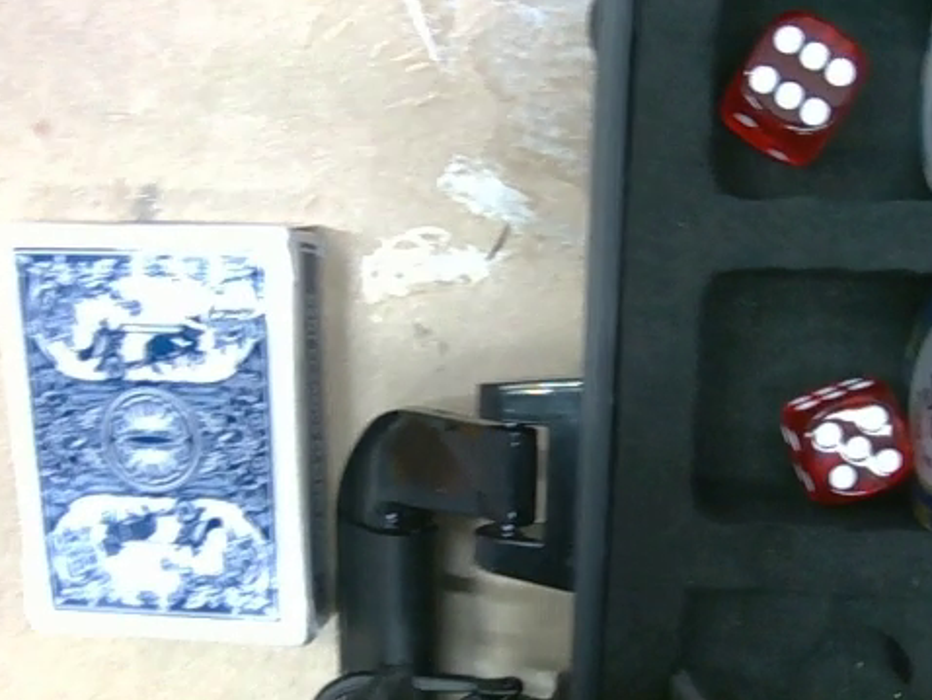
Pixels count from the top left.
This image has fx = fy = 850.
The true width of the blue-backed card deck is 2.7 inches.
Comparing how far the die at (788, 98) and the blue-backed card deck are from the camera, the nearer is the die.
